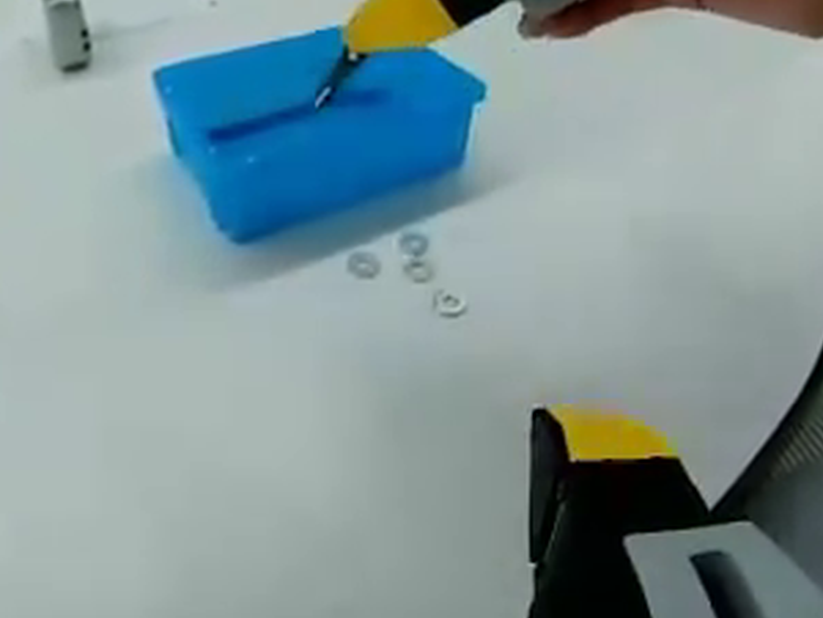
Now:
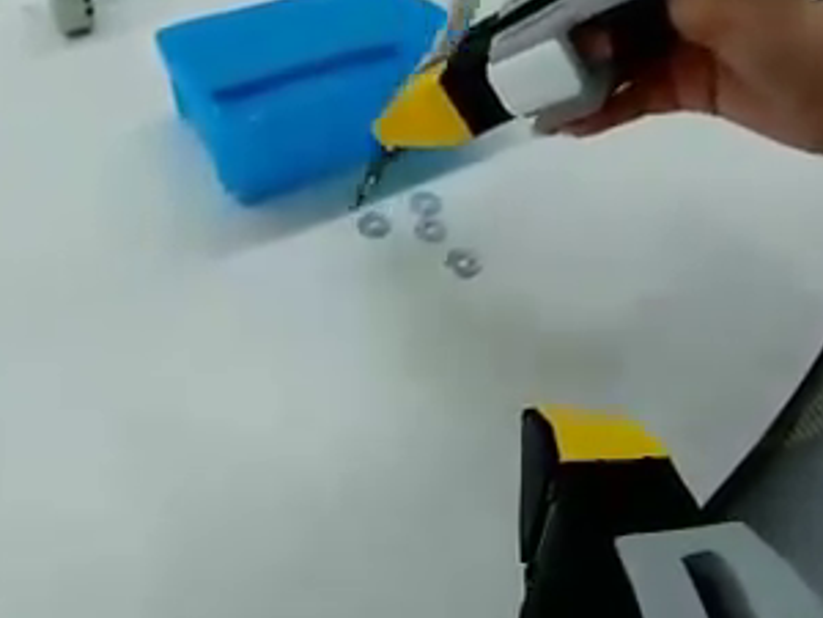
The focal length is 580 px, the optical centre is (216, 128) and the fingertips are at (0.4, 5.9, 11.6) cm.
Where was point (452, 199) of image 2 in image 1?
[439, 239]
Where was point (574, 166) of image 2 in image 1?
[563, 206]
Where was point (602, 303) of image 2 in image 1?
[591, 347]
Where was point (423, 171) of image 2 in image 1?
[412, 211]
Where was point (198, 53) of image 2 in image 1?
[194, 92]
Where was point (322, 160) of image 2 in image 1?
[313, 200]
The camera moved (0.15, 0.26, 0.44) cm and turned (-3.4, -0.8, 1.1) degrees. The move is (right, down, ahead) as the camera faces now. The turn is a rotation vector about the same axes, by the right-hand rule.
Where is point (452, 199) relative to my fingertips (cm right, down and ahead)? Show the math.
In image 1: (439, 239)
Lens distortion: too large to triangulate
Depth ≈ 27.5 cm
Right of the camera ≈ 11.9 cm
Down from the camera ≈ 3.6 cm
From the fingertips = (right, down, depth) − fingertips = (11.9, 3.6, 27.5) − (0.4, 5.9, 11.6) = (11.5, -2.3, 15.9) cm
Between the fingers? no
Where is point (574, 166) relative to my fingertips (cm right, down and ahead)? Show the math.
In image 1: (563, 206)
Lens distortion: too large to triangulate
Depth ≈ 28.0 cm
Right of the camera ≈ 20.0 cm
Down from the camera ≈ 2.1 cm
From the fingertips = (right, down, depth) − fingertips = (20.0, 2.1, 28.0) − (0.4, 5.9, 11.6) = (19.6, -3.8, 16.4) cm
Between the fingers? no
